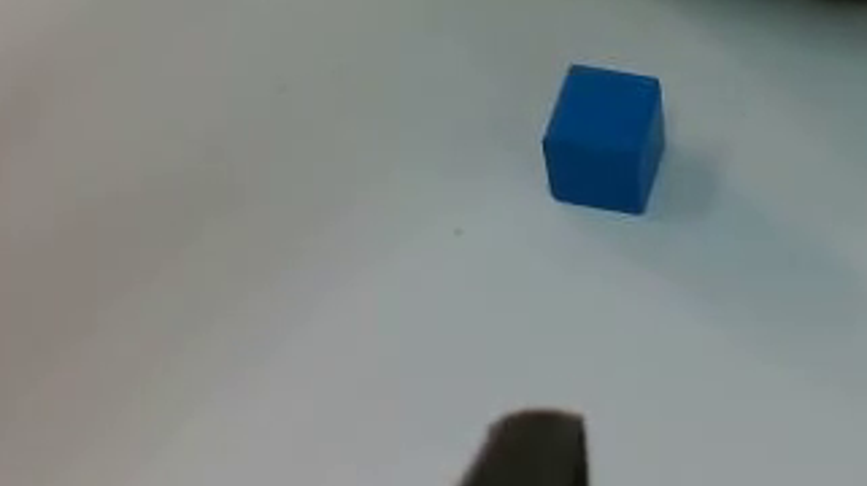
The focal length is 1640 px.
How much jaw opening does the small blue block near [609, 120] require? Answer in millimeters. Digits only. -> 34
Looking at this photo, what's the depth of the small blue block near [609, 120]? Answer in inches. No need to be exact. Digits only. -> 18
